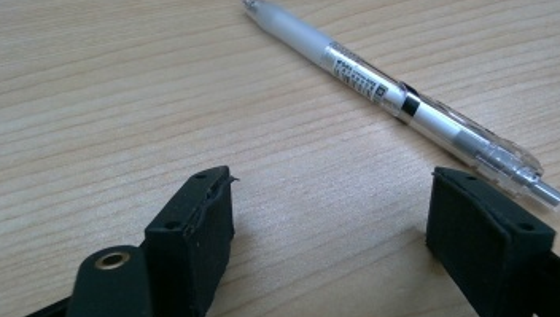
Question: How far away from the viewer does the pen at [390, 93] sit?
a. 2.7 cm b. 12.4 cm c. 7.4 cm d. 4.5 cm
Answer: b.

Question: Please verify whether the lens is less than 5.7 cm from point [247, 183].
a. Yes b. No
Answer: b.

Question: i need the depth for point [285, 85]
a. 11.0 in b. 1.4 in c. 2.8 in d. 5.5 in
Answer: d.

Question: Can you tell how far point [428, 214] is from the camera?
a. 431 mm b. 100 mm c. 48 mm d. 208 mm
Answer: b.

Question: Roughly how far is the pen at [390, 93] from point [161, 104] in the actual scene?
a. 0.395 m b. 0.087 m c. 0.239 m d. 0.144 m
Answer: b.

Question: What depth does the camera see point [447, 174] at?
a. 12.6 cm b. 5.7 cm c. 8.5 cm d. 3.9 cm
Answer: c.

